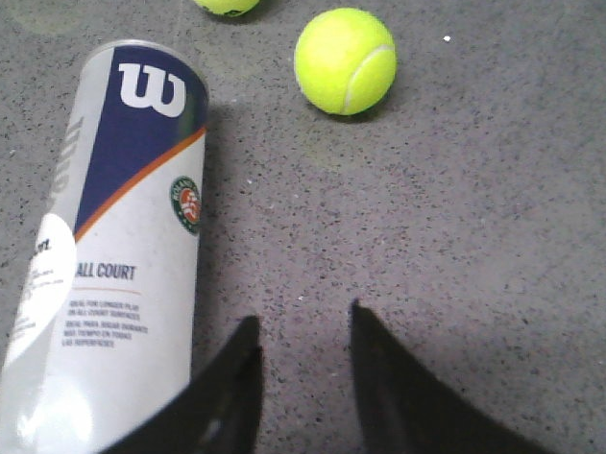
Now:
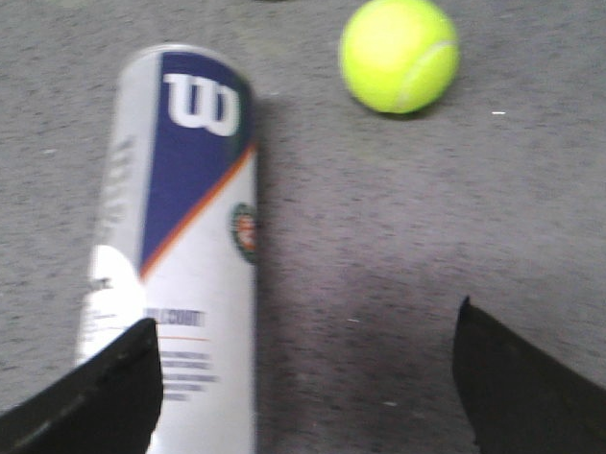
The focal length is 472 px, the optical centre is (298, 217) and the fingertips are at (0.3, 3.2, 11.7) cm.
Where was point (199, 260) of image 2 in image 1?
[135, 221]
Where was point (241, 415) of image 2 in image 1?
[171, 368]
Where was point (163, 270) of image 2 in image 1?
[98, 229]
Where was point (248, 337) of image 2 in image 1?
[185, 298]
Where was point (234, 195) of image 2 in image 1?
[180, 170]
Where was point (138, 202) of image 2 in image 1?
[79, 171]
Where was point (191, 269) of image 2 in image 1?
[126, 228]
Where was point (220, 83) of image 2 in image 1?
[172, 74]
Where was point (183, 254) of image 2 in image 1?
[120, 215]
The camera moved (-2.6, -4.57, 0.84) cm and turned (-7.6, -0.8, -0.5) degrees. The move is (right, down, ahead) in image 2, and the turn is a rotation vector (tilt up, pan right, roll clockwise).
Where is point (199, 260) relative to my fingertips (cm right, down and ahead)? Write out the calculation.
In image 1: (135, 221)
Lens distortion: small
With the camera's turn undone = (135, 221) rotated by (7.6, 0.8, 0.5) degrees = (141, 157)
Disparity in y = 157 - 260 = -103 px
Pixels from centre = 157 - 217 = -60 px
Depth = (focal length * move down - pixels from centre * move ahead) / disparity = (472 * (-4.57) - (-60) * 0.84) / (-103) = (-2157.04 - (-50.4)) / (-103) = -2106.64 / (-103) = 20.5 cm
Right of the camera = (x - centre x) * depth / focal length = (199 - 298) * 20.5 / 472 = -4.3 cm
Down from the camera = (y - centre y) * depth / focal length = (260 - 217) * 20.5 / 472 = 1.9 cm
From the fingertips = (right, down, depth) - fingertips = (-4.3, 1.9, 20.5) - (0.3, 3.2, 11.7) = (-4.6, -1.3, 8.8) cm
Between the fingers? no
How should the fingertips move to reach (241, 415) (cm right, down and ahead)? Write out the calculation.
In image 1: (171, 368)
Lens distortion: small
With the camera's turn undone = (171, 368) rotated by (7.6, 0.8, 0.5) degrees = (181, 300)
Disparity in y = 300 - 415 = -115 px
Pixels from centre = 300 - 217 = 83 px
Depth = (focal length * move down - pixels from centre * move ahead) / disparity = (472 * (-4.57) - 83 * 0.84) / (-115) = (-2157.04 - 69.72) / (-115) = -2226.76 / (-115) = 19.4 cm
Right of the camera = (x - centre x) * depth / focal length = (241 - 298) * 19.4 / 472 = -2.3 cm
Down from the camera = (y - centre y) * depth / focal length = (415 - 217) * 19.4 / 472 = 8.1 cm
From the fingertips = (right, down, depth) - fingertips = (-2.3, 8.1, 19.4) - (0.3, 3.2, 11.7) = (-2.6, 4.9, 7.7) cm
Between the fingers? no
